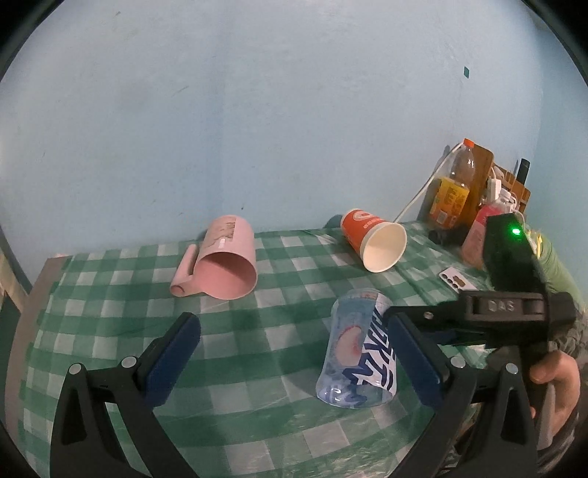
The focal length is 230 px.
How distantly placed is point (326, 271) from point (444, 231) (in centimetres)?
35.7

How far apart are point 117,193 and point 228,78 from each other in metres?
0.234

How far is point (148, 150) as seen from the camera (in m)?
0.249

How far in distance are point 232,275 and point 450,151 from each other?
61.2cm

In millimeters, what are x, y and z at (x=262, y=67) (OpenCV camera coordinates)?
(-41, -251, 238)

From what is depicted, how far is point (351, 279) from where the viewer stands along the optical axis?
0.331 m

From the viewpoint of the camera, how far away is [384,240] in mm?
372

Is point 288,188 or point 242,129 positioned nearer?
point 242,129

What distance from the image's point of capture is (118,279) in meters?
0.248

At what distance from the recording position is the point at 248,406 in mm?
164

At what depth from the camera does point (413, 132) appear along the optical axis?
15.29 inches

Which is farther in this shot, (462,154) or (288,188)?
(462,154)

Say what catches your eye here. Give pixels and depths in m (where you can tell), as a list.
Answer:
- green checked tablecloth [257,349]: 0.217 m
- phone [456,281]: 0.347 m
- pink mug [224,263]: 0.302 m
- orange paper cup [375,239]

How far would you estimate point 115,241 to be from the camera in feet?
0.970

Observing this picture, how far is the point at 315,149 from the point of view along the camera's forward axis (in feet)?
1.137

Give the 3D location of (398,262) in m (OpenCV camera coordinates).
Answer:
(0.196, 0.027, 0.384)

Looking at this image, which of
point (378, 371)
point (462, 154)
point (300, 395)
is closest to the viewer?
point (378, 371)

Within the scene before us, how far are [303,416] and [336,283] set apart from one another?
195mm
